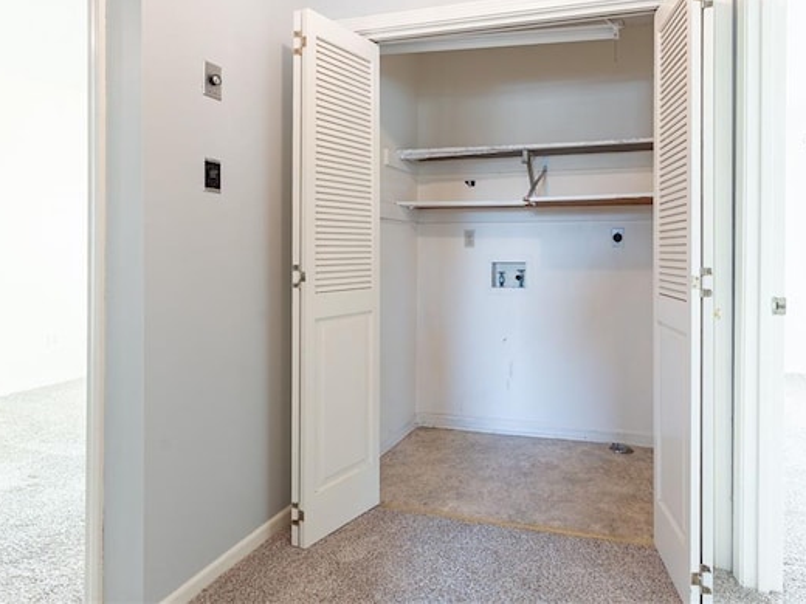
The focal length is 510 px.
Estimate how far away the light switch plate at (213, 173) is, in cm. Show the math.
Edges: (212, 158), (212, 192)
True size ≈ 12.1 cm
Size in pixels = 192 − 158 = 34 px
Depth = focal length × true size / size in pixels = 510 × 12.1 / 34 = 181.5 cm
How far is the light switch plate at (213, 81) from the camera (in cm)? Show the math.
Edges: (214, 63), (213, 99)
True size ≈ 13.1 cm
Size in pixels = √((214 − 213)² + (99 − 63)²) = 36 px
Depth = focal length × true size / size in pixels = 510 × 13.1 / 36 = 185.6 cm
